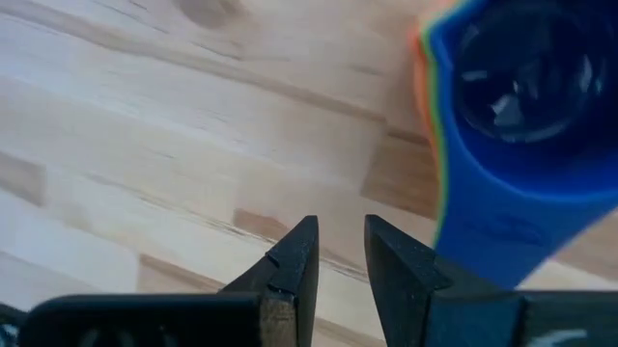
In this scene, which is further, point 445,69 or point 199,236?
point 199,236

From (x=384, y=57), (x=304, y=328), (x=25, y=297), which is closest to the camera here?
(x=304, y=328)

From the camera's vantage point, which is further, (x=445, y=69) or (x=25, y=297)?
(x=25, y=297)

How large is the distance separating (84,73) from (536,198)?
0.718 ft

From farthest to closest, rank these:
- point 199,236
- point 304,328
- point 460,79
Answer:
point 199,236
point 460,79
point 304,328

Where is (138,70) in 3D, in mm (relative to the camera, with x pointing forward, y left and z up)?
(166, 94, 56)

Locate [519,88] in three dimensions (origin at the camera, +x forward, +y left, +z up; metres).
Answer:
(0.124, -0.082, 0.035)

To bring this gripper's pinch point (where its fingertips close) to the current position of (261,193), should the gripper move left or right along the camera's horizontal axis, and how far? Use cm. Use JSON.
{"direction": "left", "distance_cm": 4.1}

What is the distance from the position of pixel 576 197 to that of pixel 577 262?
10.4 centimetres

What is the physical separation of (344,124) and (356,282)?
9.7 centimetres

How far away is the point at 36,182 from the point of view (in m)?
0.202

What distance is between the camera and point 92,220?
20.5cm

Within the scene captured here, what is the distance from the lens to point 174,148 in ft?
0.585

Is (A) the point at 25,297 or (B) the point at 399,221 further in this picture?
(A) the point at 25,297

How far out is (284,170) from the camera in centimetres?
17.2

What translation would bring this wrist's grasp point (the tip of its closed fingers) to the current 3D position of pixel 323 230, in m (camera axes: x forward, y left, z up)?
(0.072, 0.005, -0.014)

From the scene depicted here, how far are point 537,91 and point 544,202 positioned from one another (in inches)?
2.22

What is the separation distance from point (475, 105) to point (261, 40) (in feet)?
0.335

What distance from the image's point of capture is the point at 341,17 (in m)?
0.143

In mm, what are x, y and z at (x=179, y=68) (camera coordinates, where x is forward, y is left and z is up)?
(163, 71, 55)

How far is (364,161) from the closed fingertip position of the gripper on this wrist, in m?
0.062

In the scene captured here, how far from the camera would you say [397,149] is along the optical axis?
0.159 meters

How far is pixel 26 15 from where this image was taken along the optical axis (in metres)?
0.166

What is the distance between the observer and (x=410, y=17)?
0.453ft

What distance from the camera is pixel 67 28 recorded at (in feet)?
0.540

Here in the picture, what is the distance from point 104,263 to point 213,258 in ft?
0.276

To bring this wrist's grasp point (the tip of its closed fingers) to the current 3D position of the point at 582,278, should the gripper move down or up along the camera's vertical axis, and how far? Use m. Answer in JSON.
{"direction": "down", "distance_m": 0.037}
